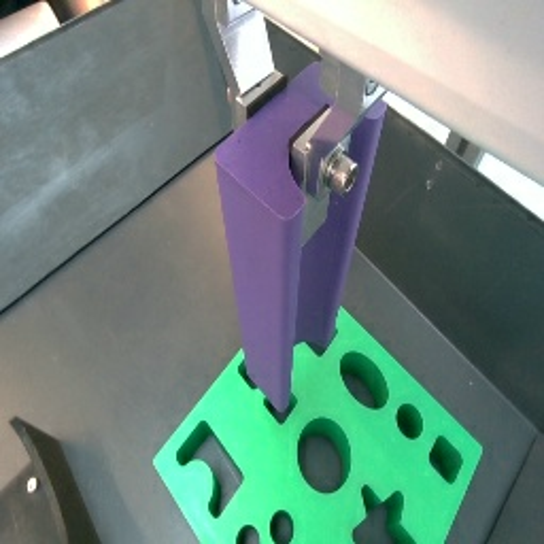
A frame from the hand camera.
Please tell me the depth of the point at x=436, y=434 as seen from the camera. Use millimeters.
Close to 329 mm.

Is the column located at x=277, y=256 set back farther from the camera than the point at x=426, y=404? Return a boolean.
False

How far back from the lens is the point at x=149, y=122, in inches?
The camera is 20.2 in from the point at x=149, y=122.

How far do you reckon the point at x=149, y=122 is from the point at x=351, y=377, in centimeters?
Approximately 40.8 cm.

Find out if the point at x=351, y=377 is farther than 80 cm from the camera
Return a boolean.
False

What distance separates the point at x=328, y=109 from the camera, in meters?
About 0.123 m from the camera.

